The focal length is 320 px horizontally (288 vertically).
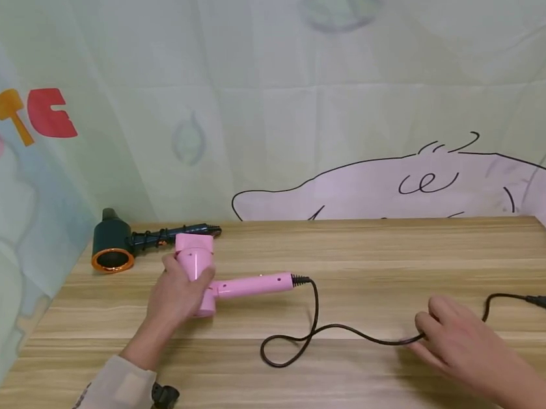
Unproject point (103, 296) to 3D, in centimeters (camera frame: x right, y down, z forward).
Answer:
(-31.7, 19.1, 57.4)

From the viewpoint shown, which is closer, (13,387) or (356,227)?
(13,387)

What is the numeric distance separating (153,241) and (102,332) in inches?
7.93

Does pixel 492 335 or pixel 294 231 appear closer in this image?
pixel 492 335

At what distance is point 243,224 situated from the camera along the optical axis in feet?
2.351

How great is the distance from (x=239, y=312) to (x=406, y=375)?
276 mm

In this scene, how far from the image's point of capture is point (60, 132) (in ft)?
1.837

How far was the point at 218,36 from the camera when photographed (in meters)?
0.474

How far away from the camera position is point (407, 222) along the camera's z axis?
73.5 cm

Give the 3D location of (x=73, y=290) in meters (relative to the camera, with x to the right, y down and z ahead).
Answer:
(-0.381, 0.183, 0.585)

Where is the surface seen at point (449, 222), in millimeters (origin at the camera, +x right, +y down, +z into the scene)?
(392, 45, 731)

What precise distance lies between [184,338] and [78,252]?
32.0 centimetres

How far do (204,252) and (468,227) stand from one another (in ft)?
1.868

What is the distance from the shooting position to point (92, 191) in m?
0.647

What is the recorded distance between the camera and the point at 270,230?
71.2 cm

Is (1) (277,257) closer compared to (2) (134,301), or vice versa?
(2) (134,301)

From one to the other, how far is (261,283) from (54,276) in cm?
39.5

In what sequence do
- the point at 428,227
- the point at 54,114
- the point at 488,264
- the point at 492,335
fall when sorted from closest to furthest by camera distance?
the point at 492,335 < the point at 54,114 < the point at 488,264 < the point at 428,227

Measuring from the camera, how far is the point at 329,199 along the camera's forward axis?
0.703 m

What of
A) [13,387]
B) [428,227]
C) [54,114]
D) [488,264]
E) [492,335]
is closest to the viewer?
[492,335]

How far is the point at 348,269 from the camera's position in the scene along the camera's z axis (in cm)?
63.3

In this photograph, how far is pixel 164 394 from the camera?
403 mm

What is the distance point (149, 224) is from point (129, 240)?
0.349 feet
